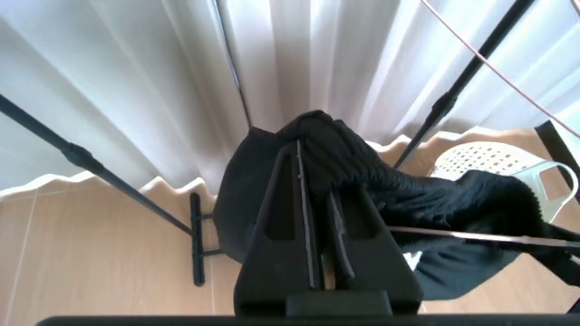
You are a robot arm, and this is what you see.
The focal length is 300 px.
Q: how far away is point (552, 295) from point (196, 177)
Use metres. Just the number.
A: 1.617
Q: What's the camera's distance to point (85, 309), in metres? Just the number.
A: 1.231
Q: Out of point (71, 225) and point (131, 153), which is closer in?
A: point (131, 153)
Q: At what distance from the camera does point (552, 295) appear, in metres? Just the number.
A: 1.197
